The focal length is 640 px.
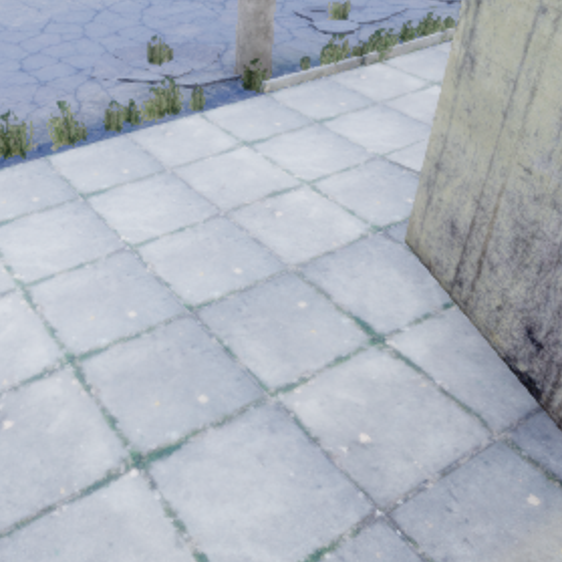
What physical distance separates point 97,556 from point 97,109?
18.9 ft

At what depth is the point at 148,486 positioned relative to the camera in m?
3.72

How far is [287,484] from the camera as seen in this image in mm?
3847

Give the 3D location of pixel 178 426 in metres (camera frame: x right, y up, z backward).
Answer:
(-0.68, -0.93, -4.08)

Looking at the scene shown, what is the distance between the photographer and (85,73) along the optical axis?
8530 mm

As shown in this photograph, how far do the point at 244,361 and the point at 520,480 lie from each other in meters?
1.81

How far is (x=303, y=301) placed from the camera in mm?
5148

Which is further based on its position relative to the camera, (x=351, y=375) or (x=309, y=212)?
(x=309, y=212)

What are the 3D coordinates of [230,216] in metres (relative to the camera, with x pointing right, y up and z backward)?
(-0.50, 0.60, -6.00)

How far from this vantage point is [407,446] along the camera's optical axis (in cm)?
416

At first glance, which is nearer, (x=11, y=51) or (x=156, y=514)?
(x=156, y=514)

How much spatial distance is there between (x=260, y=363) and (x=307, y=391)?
0.39 m

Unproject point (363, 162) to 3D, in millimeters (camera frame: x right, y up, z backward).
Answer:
(808, 1250, -6980)

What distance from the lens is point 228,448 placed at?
3995 mm

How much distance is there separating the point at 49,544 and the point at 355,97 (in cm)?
653

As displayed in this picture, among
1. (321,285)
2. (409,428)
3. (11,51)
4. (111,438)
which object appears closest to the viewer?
(111,438)

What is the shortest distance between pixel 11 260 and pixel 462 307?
3.63 meters

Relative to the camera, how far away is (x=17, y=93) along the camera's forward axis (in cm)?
791

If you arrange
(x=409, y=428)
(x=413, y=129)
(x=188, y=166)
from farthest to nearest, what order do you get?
(x=413, y=129) > (x=188, y=166) > (x=409, y=428)

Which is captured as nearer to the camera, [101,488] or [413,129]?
[101,488]

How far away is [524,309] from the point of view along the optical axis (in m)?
4.37

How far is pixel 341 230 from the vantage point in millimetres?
5953

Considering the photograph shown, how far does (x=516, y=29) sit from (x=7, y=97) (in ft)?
20.4
